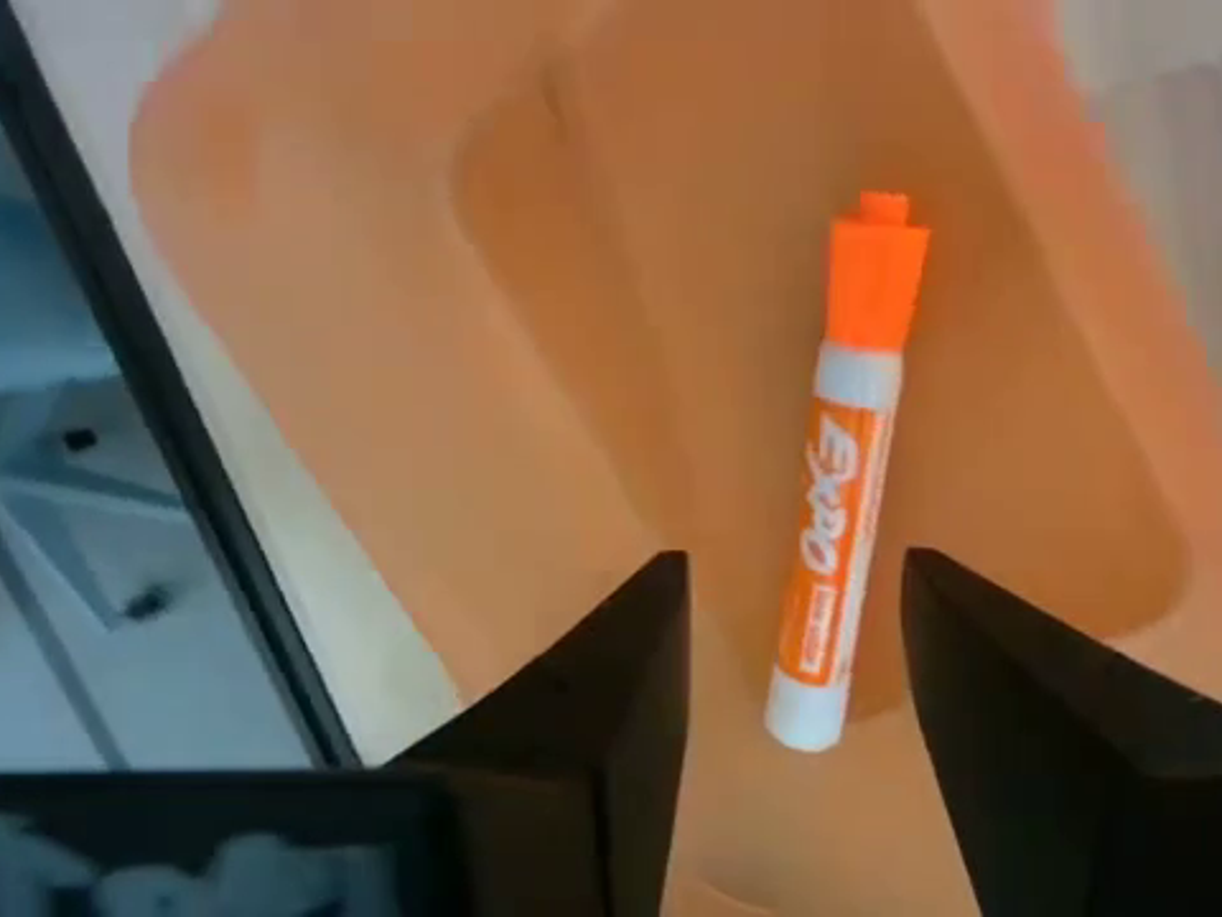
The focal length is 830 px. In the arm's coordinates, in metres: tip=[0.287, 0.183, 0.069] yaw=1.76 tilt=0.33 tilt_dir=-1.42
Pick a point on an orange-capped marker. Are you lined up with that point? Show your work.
Orange-capped marker: pixel (833, 480)
Where the gripper would land: (890, 445)
Gap right in the image ~ -0.009 m
Gap up in the image ~ -0.006 m
Image right, in the arm's axes = (cos(yaw), sin(yaw)) = (cos(1.76), sin(1.76)) = (-0.188, 0.982)
Image up, in the arm's axes = (-sin(yaw), cos(yaw)) = (-0.982, -0.188)
Move = gap right * image right + gap up * image up = -0.009 * (-0.188, 0.982) + (-0.006) * (-0.982, -0.188) = (0.008, -0.008) m
New position = tip + move = (0.287, 0.183) + (0.008, -0.008) = (0.295, 0.175) m
Distance to move = sqrt(0.008**2 + (-0.008)**2) = 0.011 m
Lined up (within 0.02 m)? 0.011 < 0.02, so yes
